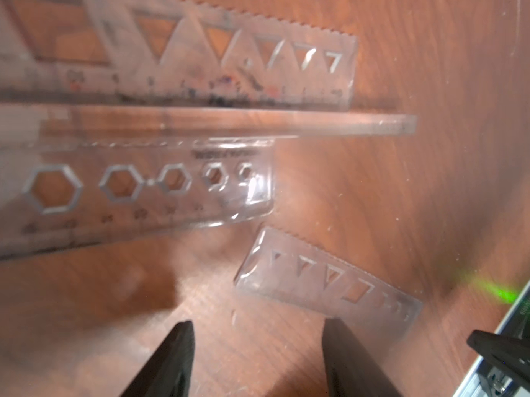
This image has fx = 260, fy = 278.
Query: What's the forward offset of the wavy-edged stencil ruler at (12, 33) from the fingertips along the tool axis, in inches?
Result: Around 0.6 in forward.
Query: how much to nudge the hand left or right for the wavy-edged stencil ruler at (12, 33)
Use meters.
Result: 0.067 m to the left.
